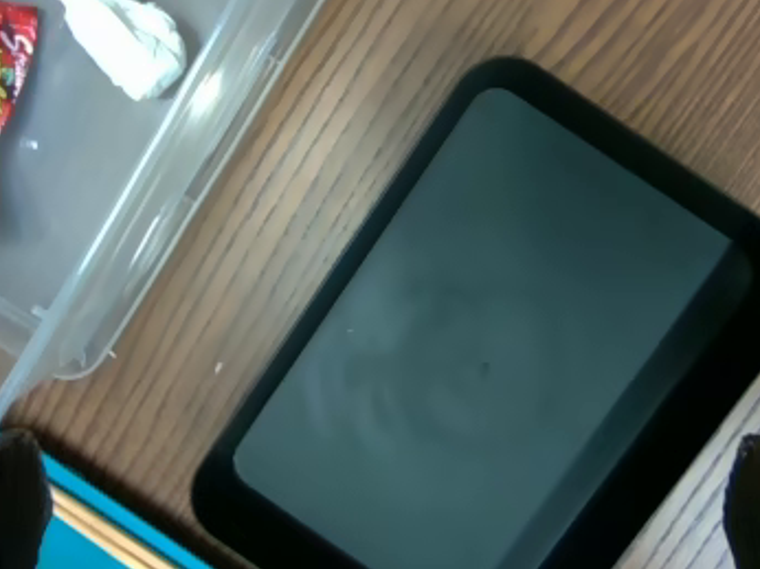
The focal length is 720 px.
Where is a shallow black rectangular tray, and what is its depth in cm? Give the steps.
Location: (499, 346)
Endpoints: (332, 272), (664, 498)
Span in pixels = √((664 − 332)² + (498 − 272)²) = 402 px
Actual span ≈ 20.5 cm
Depth = focal length × actual span / span in pixels = 720 × 20.5 / 402 = 36.7 cm
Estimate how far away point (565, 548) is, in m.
0.37
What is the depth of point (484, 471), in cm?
36.9
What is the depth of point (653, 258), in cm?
35.6
